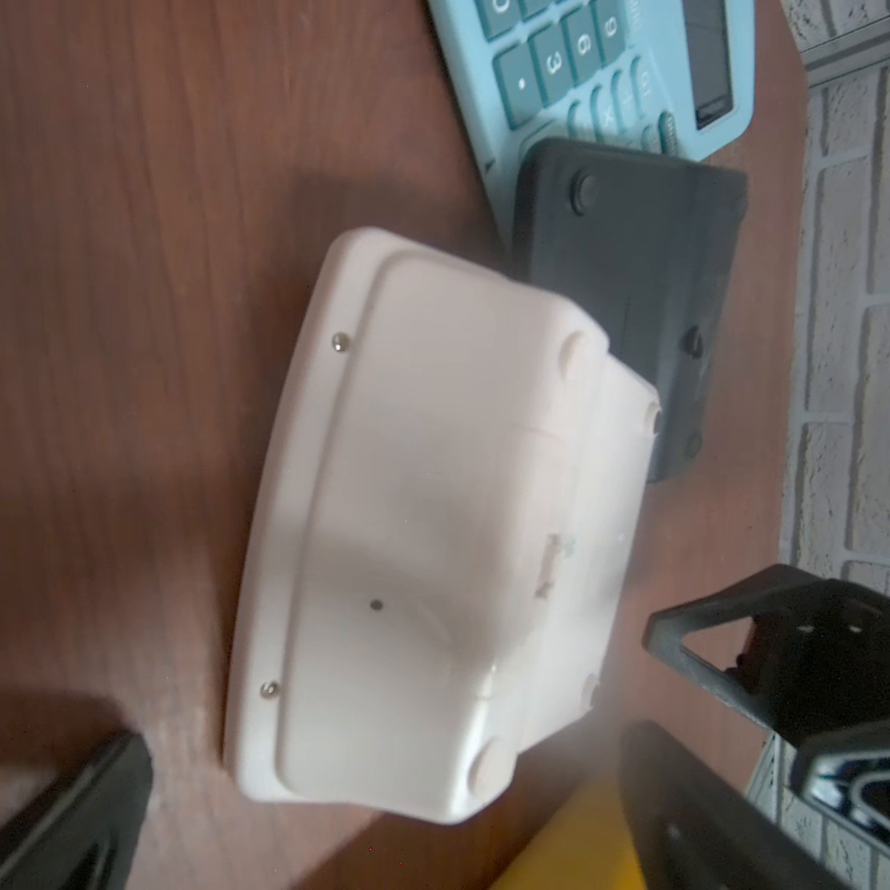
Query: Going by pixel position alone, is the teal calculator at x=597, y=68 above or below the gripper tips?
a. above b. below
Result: a
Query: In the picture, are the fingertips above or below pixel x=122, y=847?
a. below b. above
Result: b
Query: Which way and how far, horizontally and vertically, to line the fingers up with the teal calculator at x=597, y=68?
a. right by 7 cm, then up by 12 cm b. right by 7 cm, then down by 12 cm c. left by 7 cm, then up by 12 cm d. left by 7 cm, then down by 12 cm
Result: a
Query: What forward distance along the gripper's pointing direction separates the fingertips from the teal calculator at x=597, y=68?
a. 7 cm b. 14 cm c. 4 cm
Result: b
